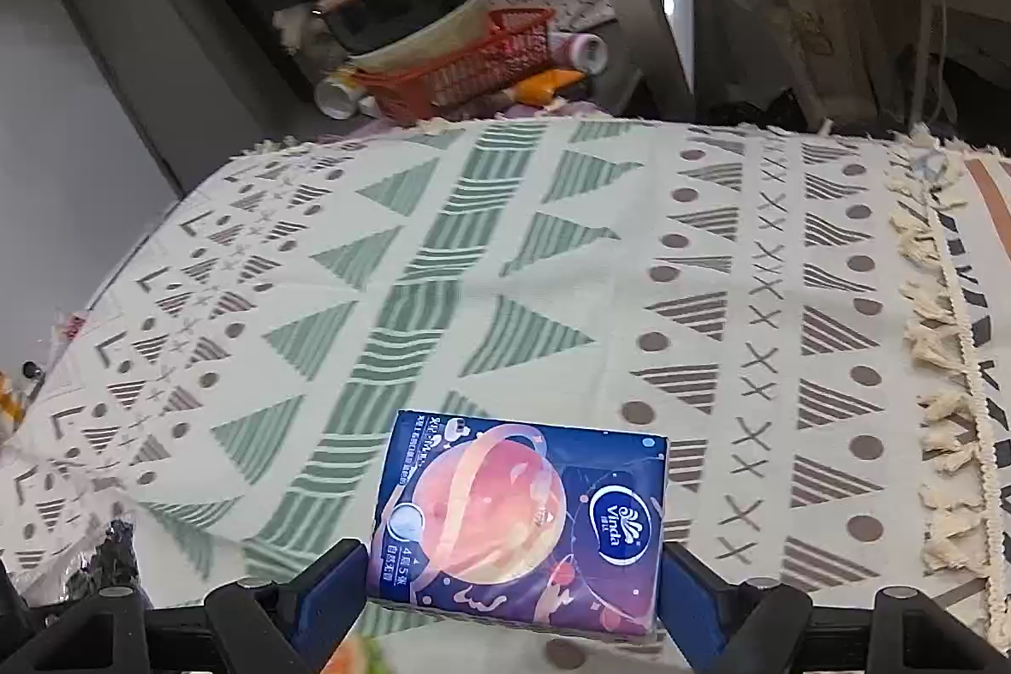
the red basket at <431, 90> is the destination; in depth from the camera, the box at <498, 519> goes farther
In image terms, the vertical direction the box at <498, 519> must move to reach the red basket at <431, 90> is up.
